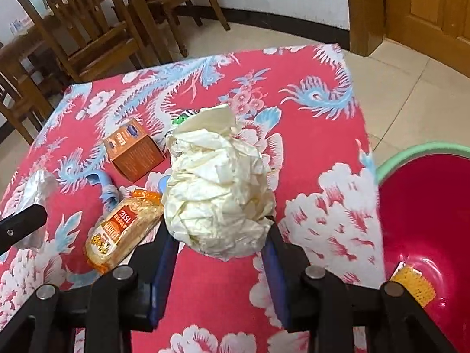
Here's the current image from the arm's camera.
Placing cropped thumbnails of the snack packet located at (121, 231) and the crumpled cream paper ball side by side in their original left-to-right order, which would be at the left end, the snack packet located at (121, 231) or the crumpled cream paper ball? The snack packet
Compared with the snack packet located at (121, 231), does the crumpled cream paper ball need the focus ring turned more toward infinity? No
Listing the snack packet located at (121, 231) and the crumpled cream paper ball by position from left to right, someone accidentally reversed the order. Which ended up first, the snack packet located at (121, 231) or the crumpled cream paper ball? The crumpled cream paper ball
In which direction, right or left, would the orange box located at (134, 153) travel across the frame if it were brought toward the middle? Right
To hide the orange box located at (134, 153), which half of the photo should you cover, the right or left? Left
